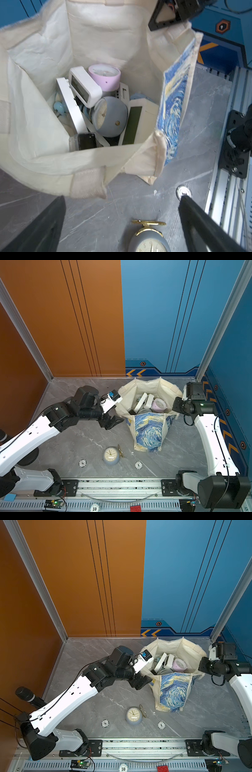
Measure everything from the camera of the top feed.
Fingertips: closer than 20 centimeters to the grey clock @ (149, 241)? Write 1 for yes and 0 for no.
0
